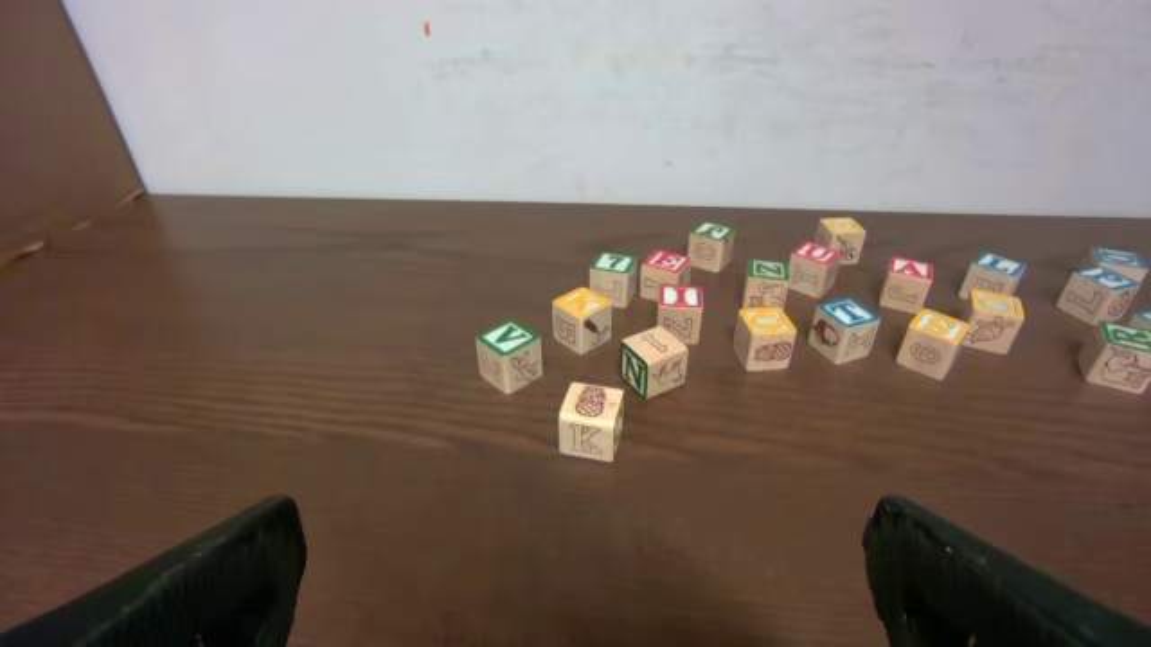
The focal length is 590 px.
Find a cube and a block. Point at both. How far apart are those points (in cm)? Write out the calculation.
Cube: pixel (937, 331), depth ≈ 36.7 cm
Block: pixel (509, 349), depth ≈ 35.4 cm
Offset in the image plane ≈ 26.9 cm
Depth offset = 36.7 - 35.4 = 1.3 cm
Total distance = sqrt(offset in the image plane^2 + depth offset^2) = sqrt(26.9^2 + 1.3^2) = 26.9 cm
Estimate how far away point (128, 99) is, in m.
0.607
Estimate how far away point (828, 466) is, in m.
0.316
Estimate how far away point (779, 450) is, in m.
0.326
